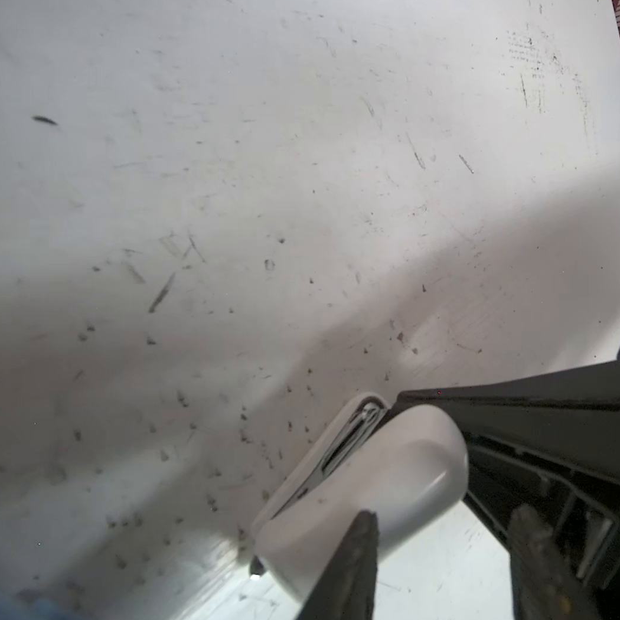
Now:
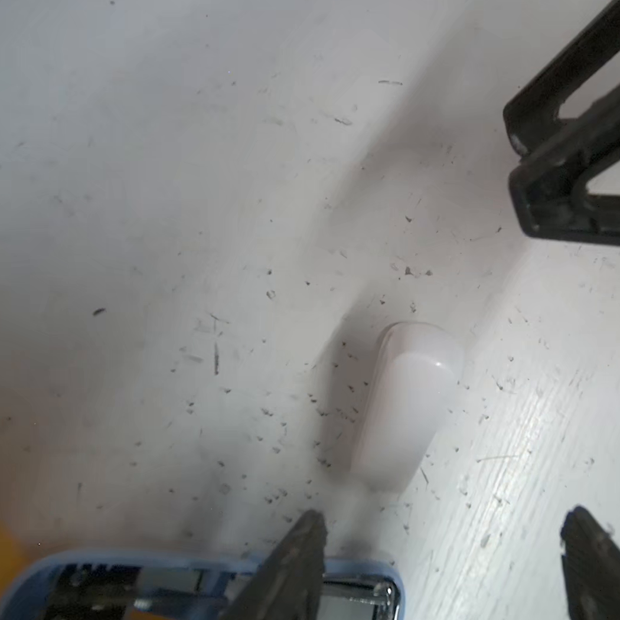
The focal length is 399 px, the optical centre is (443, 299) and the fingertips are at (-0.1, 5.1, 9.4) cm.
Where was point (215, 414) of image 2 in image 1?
[115, 361]
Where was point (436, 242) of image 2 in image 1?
[433, 326]
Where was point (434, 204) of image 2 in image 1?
[447, 292]
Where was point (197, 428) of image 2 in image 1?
[76, 367]
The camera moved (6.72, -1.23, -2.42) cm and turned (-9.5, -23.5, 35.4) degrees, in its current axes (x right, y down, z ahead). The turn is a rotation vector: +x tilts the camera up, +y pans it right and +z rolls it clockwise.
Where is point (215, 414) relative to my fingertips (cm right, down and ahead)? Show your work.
Match in image 1: (115, 361)
Lens distortion: small
With the camera's turn undone = (115, 361) rotated by (9.5, 23.5, -35.4) degrees = (382, 390)
Disparity in x = 382 - 215 = 167 px
Pixels from centre = 382 - 443 = -61 px
Depth = (focal length * move right - pixels from centre * move ahead) / disparity = (399 * 6.72 - (-61) * (-2.42)) / 167 = (2681.28 - 147.62) / 167 = 2533.66 / 167 = 15.2 cm
Right of the camera: about -8.7 cm
Down from the camera: about 4.1 cm
Offset = (right, down, depth) - fingertips = (-8.7, 4.1, 15.2) - (-0.1, 5.1, 9.4) = (-8.6, -1.0, 5.8) cm
Would closing now pinch that exact spot? no
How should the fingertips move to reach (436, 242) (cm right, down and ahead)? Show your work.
Match in image 1: (433, 326)
Lens distortion: small
With the camera's turn undone = (433, 326) rotated by (9.5, 23.5, -35.4) degrees = (593, 211)
Disparity in x = 593 - 436 = 157 px
Pixels from centre = 593 - 443 = 150 px
Depth = (focal length * move right - pixels from centre * move ahead) / disparity = (399 * 6.72 - 150 * (-2.42)) / 157 = (2681.28 - (-363)) / 157 = 3044.28 / 157 = 19.4 cm
Right of the camera: about -0.3 cm
Down from the camera: about -2.6 cm
Offset = (right, down, depth) - fingertips = (-0.3, -2.6, 19.4) - (-0.1, 5.1, 9.4) = (-0.2, -7.7, 10.0) cm
Would closing now pinch that exact spot? no
